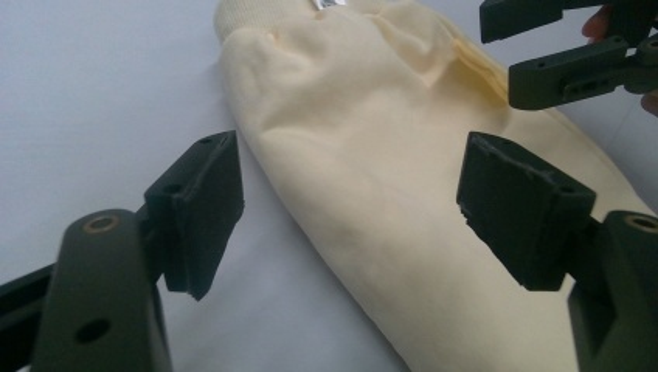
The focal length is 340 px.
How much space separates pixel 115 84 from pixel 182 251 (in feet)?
0.472

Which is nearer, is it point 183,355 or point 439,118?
point 183,355

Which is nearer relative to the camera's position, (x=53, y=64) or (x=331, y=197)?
(x=331, y=197)

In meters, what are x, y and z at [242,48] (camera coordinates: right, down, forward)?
(-0.037, -0.060, 0.146)

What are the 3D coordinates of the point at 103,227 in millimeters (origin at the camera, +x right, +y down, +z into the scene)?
(-47, 9, 70)

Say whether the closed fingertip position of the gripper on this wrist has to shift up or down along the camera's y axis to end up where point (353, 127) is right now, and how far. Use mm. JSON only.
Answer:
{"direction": "up", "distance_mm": 22}

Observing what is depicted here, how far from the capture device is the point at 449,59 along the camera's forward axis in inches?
6.96

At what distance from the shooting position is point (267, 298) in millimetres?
141

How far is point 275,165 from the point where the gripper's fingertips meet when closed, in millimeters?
37

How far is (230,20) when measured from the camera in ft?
0.528

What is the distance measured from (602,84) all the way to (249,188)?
0.161 metres

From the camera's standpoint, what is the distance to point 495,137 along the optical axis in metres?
0.099

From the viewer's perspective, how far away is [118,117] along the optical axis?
0.164 meters

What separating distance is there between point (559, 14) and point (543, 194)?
157mm

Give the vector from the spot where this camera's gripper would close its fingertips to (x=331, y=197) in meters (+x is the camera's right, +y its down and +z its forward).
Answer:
(-0.004, 0.009, 0.017)

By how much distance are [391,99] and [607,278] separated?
123 millimetres

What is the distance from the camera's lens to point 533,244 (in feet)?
0.258

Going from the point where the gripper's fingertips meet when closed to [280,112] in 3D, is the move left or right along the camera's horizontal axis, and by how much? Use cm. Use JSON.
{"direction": "left", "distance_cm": 2.4}

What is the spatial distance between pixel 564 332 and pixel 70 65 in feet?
0.881

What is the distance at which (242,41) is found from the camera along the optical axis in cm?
14.6

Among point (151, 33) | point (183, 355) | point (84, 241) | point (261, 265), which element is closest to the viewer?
point (84, 241)

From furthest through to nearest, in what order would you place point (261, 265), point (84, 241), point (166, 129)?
point (166, 129) → point (261, 265) → point (84, 241)

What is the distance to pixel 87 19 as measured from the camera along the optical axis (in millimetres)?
189

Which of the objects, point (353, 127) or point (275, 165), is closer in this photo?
point (275, 165)

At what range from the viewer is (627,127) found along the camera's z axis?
0.262 m

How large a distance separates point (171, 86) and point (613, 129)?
31.3 centimetres

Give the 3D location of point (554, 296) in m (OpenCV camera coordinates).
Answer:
(0.103, 0.051, 0.153)
